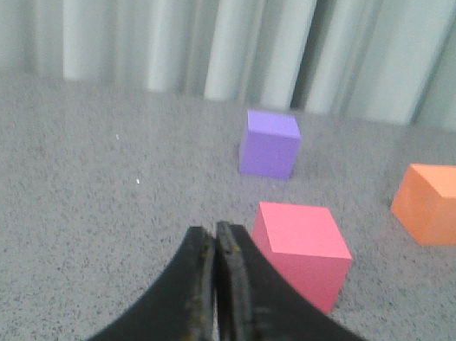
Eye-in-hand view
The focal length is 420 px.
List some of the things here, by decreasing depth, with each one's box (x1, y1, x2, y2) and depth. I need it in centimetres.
- purple cube: [239, 110, 302, 179], 48.2 cm
- pink cube: [251, 202, 353, 313], 31.2 cm

